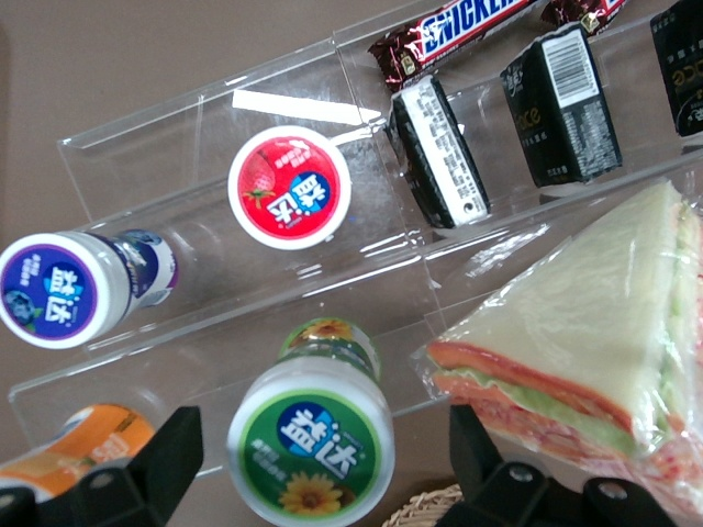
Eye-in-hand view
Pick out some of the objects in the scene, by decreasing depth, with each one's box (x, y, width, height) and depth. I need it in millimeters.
clear plastic tray: [10, 0, 693, 473], 355 mm
brown candy bar: [369, 0, 167, 92], 301 mm
black snack box: [386, 76, 104, 152], 212 mm
black snack box: [501, 22, 121, 165], 209 mm
orange bottle: [0, 404, 155, 98], 194 mm
wrapped sandwich: [427, 182, 276, 332], 128 mm

